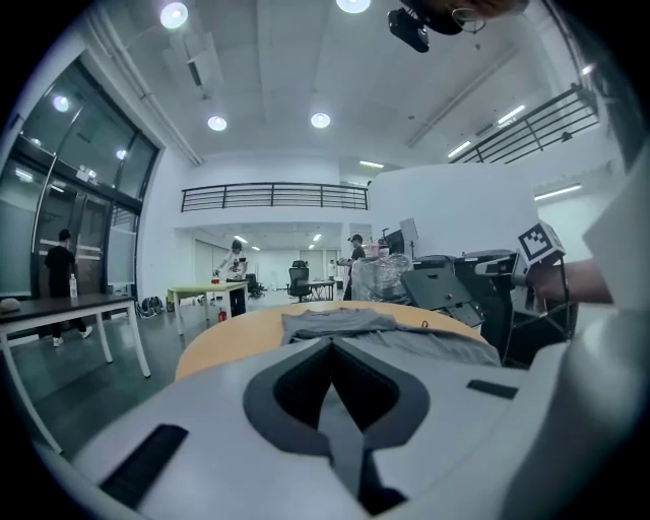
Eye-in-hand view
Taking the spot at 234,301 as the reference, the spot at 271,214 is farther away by 1.42 metres.
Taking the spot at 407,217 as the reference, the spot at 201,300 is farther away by 1.35 metres.
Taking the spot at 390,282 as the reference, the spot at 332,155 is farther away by 3.34 metres.
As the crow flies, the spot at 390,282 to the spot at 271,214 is 3.84 metres.
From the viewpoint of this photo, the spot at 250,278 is 6.79 metres away.
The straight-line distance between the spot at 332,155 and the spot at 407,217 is 3.60 metres.
